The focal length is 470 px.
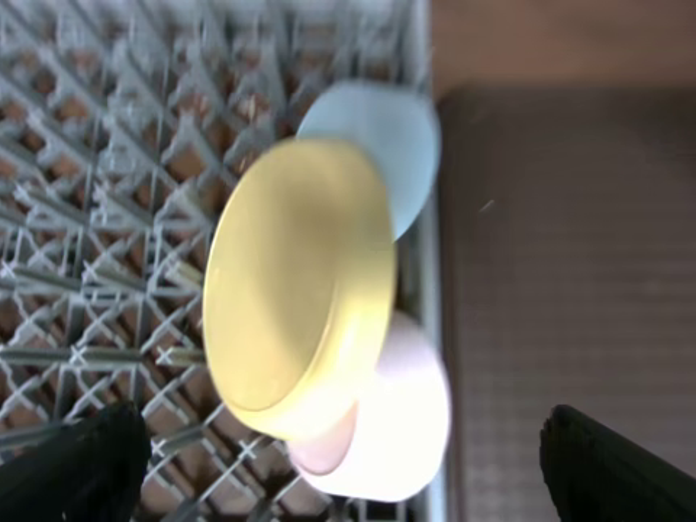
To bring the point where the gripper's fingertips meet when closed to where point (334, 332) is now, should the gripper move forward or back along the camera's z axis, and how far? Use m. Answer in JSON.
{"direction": "forward", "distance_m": 0.122}

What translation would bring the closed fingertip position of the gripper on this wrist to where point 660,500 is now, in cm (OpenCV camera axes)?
(4.4, -0.2, -3.3)

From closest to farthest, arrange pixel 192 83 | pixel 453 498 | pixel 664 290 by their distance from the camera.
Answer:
pixel 453 498 < pixel 664 290 < pixel 192 83

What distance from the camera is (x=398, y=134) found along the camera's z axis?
0.286 meters

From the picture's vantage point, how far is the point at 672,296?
0.381m

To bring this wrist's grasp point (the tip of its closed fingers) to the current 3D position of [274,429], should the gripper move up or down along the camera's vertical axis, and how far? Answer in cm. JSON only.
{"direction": "down", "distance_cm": 5.6}

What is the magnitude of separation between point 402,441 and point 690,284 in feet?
0.964

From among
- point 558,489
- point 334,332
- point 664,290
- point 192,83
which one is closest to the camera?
point 558,489

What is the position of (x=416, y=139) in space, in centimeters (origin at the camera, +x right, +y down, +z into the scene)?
(4.2, -7.4, 28.8)

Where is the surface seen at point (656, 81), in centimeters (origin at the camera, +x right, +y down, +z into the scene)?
(28.1, -16.3, 42.9)

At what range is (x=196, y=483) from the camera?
0.346m

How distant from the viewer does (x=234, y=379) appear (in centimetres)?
27.6

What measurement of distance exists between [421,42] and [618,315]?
0.261m

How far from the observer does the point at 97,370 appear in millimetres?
359

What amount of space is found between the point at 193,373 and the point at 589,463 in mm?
330

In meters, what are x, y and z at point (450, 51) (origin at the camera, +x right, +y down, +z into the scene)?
(0.095, -0.194, 0.437)

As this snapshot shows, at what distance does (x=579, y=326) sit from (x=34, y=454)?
1.259 ft

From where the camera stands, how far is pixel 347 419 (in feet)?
0.819

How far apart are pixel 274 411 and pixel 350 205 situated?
11.2 cm

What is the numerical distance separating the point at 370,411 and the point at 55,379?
263 mm

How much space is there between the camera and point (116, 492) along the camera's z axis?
8.7cm

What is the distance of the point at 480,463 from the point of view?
352 mm

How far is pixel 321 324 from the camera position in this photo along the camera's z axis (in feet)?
0.734

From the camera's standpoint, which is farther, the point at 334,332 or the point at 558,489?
the point at 334,332

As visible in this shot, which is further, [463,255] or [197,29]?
[197,29]

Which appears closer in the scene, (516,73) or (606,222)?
(606,222)

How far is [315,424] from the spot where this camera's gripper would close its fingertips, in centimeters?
14.7
